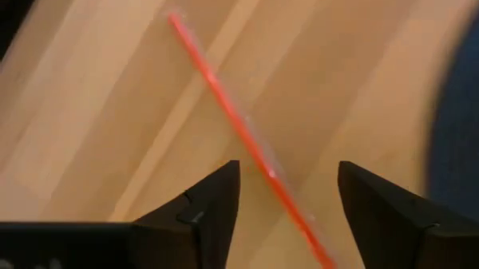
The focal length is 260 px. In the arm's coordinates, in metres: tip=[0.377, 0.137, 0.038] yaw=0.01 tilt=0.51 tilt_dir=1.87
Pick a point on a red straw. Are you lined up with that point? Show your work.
Red straw: at (236, 120)
Where the gripper would land: (287, 170)
Error right in the image: about -0.031 m
Error up in the image: about 0.030 m
Image right, in the arm's axes = (cos(yaw), sin(yaw)) = (cos(0.01), sin(0.01)) = (1.000, 0.010)
Image up, in the arm's axes = (-sin(yaw), cos(yaw)) = (-0.010, 1.000)
Move = error right * image right + error up * image up = -0.031 * (1.000, 0.010) + 0.030 * (-0.010, 1.000) = (-0.031, 0.030) m
Target = tip + move = (0.377, 0.137) + (-0.031, 0.030) = (0.346, 0.167) m
Distance to move = sqrt((-0.031)^2 + 0.030^2) = 0.043 m
Lined up (within 0.02 m)? 0.043 >= 0.02, so no
